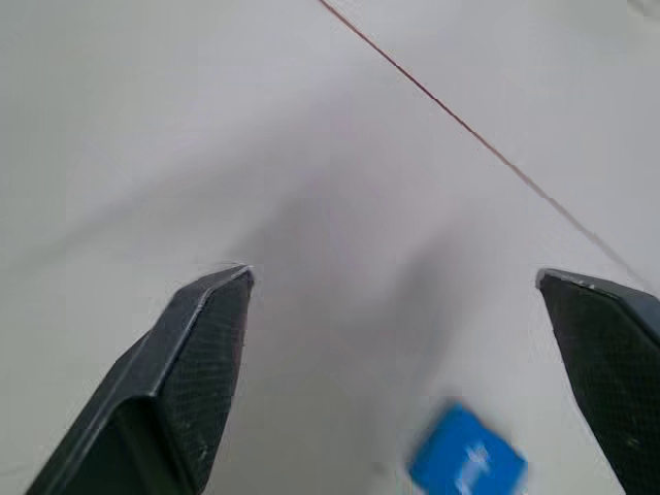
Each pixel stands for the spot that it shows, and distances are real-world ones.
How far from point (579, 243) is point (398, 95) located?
12.5 centimetres

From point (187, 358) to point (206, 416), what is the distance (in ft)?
0.042

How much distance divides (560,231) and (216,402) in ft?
0.670

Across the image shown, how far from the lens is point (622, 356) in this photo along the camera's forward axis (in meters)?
0.068

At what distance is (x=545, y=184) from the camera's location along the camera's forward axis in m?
0.225

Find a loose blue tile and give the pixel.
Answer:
(466, 462)

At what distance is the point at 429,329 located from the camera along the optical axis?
0.539ft

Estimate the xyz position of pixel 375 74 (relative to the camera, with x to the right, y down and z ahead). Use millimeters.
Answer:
(28, -95, 223)

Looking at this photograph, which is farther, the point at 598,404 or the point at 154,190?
the point at 154,190

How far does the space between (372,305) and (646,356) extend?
0.343 ft

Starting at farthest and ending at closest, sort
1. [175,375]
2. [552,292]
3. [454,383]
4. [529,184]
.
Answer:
[529,184] > [454,383] > [552,292] > [175,375]

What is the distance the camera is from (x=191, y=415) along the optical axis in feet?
0.210

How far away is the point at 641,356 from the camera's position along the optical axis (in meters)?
0.064

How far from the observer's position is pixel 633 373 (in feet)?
0.215

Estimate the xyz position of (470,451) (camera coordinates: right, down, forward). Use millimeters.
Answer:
(52, 73, 143)

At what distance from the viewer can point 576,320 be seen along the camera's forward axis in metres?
0.082

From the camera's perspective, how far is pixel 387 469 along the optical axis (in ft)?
0.458

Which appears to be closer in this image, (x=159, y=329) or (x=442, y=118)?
(x=159, y=329)
